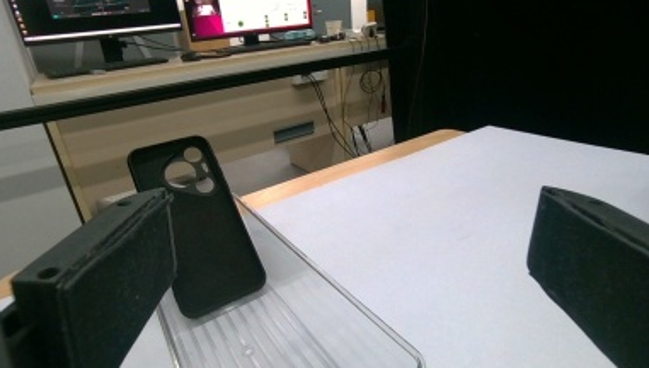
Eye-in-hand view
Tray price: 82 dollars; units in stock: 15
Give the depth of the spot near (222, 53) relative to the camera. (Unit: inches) Around 60.6 inches.
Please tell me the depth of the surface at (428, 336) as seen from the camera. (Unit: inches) Around 10.8 inches.
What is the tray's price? The tray's price is 82 dollars.
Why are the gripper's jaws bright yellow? They aren't; they're black.
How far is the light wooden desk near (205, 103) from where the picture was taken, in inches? Around 56.6 inches.
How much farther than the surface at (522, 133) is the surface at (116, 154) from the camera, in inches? Around 25.1 inches.
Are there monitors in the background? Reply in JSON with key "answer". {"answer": "yes"}
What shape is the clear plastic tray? Rectangular, with rounded corners
